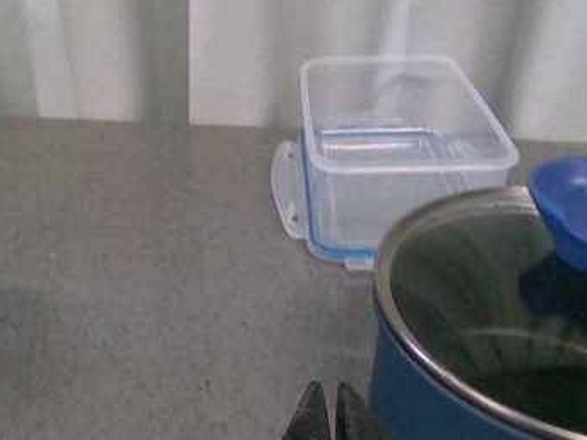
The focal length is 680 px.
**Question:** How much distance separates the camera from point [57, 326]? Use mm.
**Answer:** From the viewpoint of this photo, point [57, 326] is 395 mm away.

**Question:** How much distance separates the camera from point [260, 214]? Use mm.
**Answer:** From the viewpoint of this photo, point [260, 214] is 518 mm away.

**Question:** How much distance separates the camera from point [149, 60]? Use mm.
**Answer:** From the viewpoint of this photo, point [149, 60] is 646 mm away.

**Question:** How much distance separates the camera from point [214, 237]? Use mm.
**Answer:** From the viewpoint of this photo, point [214, 237] is 488 mm away.

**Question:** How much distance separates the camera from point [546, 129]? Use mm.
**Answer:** From the viewpoint of this photo, point [546, 129] is 648 mm away.

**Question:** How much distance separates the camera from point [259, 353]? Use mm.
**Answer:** From the viewpoint of this photo, point [259, 353] is 382 mm away.

